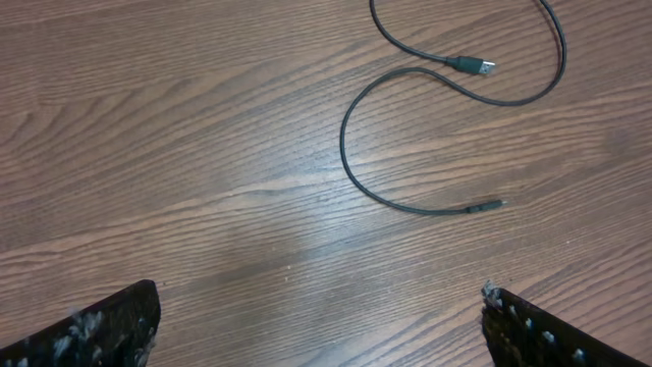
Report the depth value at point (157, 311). 9.4 cm or so.
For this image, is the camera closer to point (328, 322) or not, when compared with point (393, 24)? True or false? True
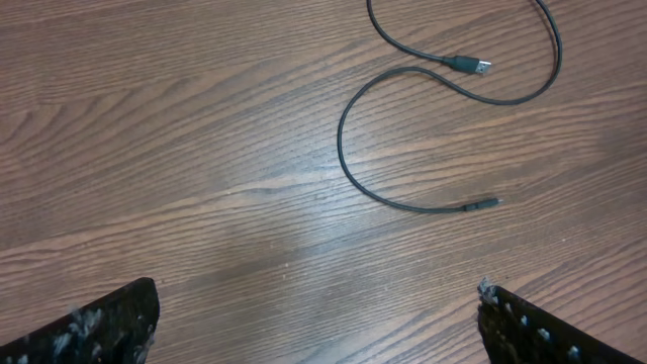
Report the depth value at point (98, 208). 30.2 cm or so.
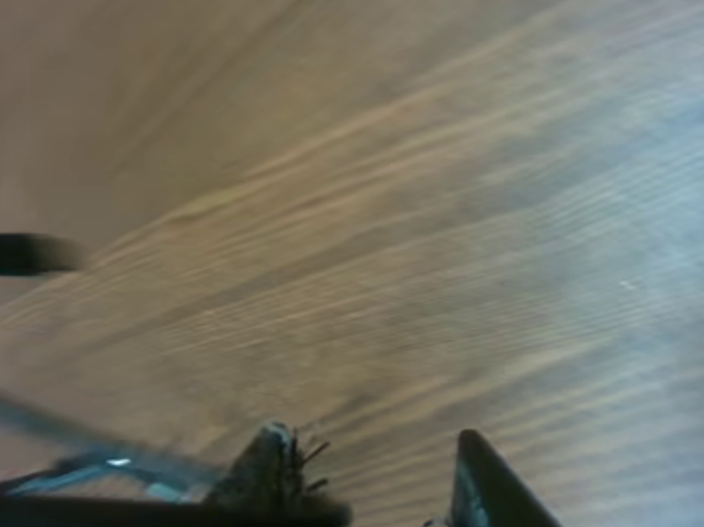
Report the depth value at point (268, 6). 39.1 cm or so.
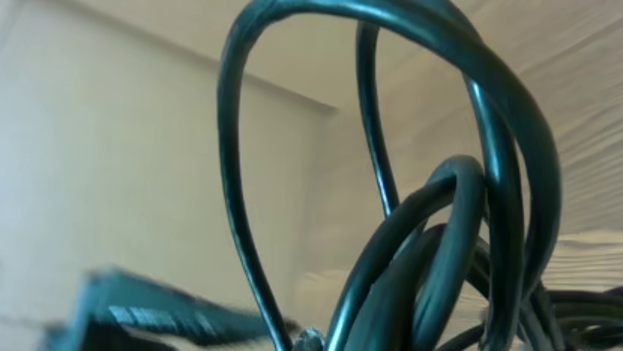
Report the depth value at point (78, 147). 97.2 cm or so.
